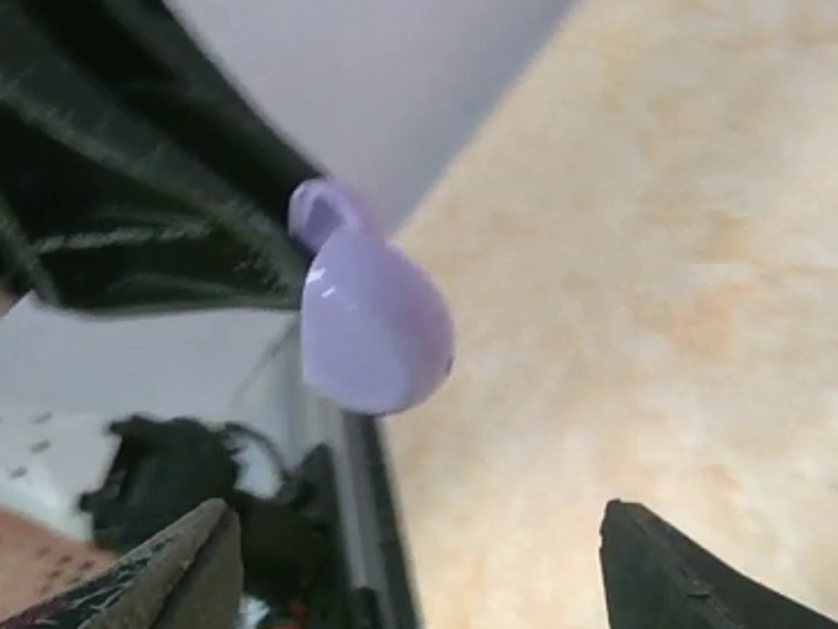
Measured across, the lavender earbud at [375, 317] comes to 0.028m.
